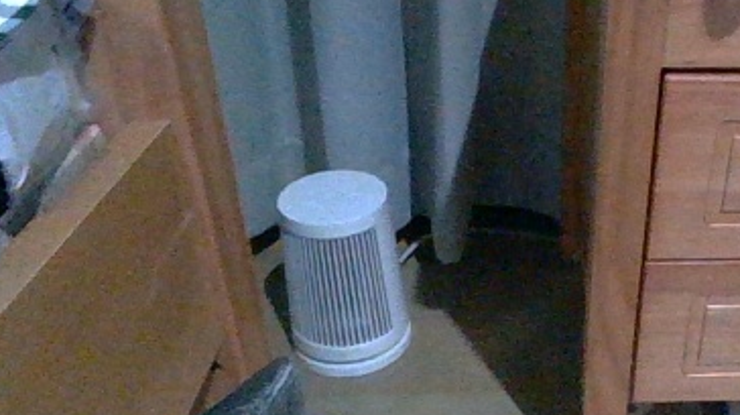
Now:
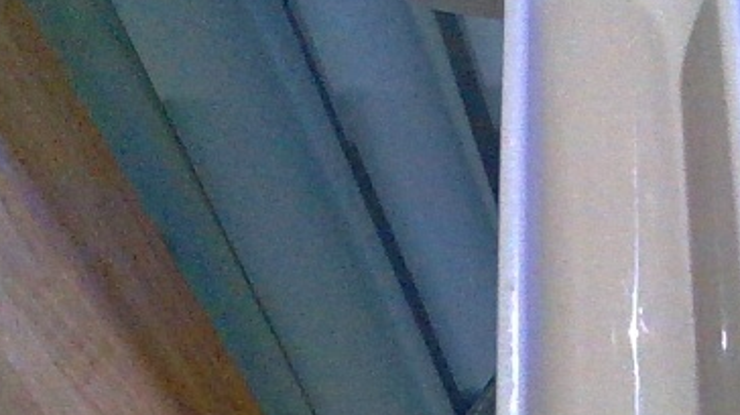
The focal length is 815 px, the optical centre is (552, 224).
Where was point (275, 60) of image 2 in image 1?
out of view
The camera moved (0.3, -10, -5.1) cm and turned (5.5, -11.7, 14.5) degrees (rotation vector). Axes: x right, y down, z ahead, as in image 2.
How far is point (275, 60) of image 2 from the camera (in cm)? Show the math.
In image 1: out of view, so can't triangulate
Depth by eye ≈ 72.5 cm
